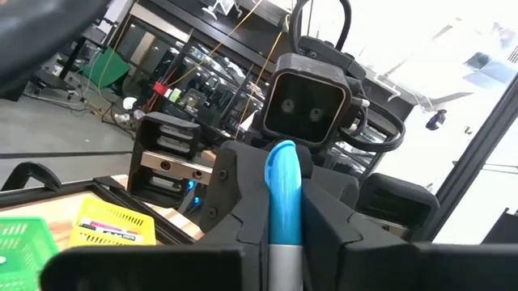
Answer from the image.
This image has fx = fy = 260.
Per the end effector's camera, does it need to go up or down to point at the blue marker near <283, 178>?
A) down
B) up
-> B
